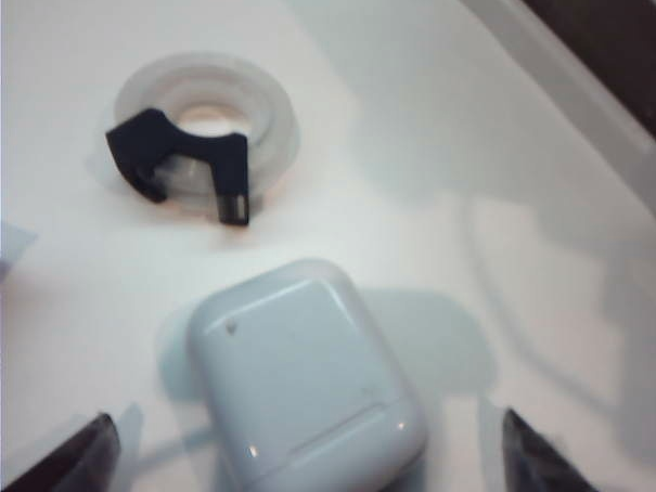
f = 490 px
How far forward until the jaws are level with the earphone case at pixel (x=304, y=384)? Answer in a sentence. In the gripper's forward direction, the gap from the tips to the earphone case at pixel (x=304, y=384) measures 0.4 in.
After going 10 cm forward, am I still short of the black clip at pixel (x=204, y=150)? No
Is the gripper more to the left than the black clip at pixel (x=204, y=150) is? No
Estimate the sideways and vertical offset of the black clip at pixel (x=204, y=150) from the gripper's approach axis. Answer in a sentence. To center the black clip at pixel (x=204, y=150) on the tool axis, the gripper moves 1.2 in to the left and 1.4 in up.
